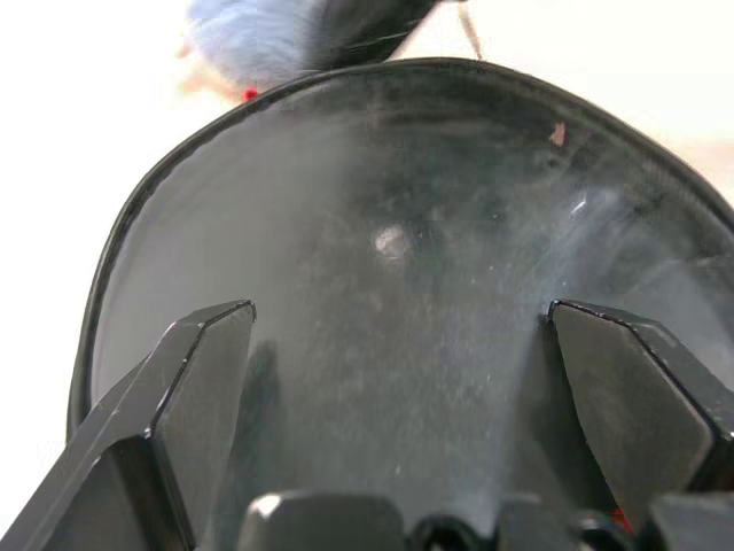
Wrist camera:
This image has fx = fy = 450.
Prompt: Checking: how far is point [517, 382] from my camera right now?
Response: 4.3 in.

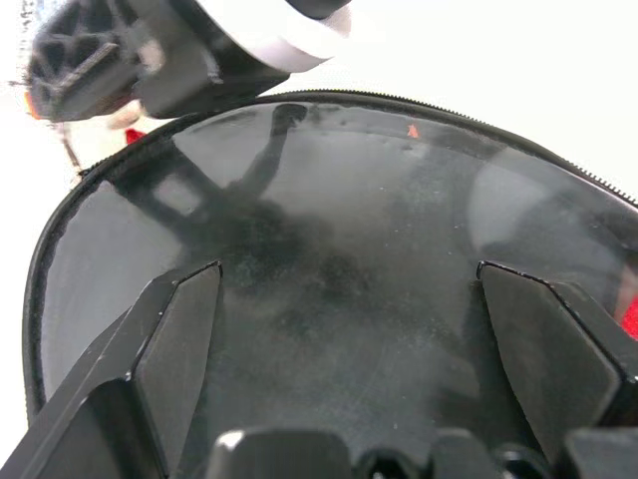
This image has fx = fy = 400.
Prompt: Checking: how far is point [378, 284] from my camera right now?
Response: 4.5 in.

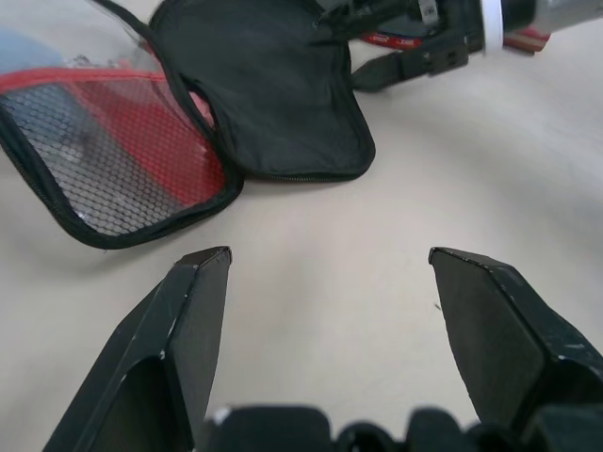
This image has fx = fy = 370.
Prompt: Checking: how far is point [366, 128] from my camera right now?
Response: 10.9 in.

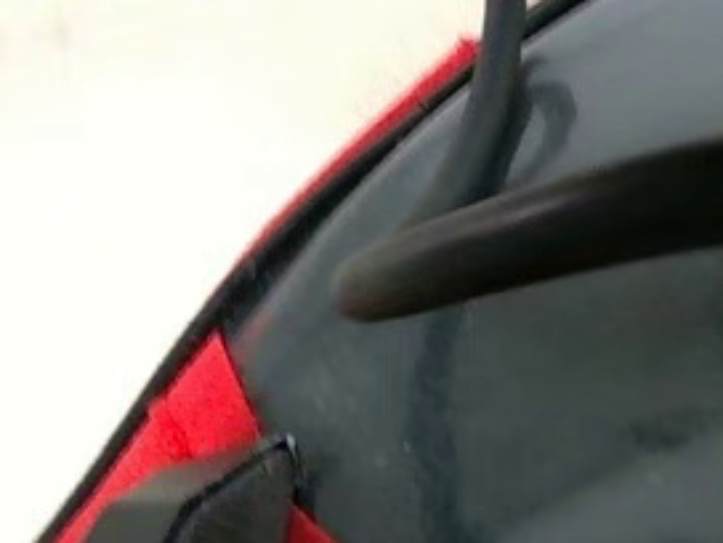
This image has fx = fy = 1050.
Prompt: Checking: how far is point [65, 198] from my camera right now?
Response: 6.2 in.

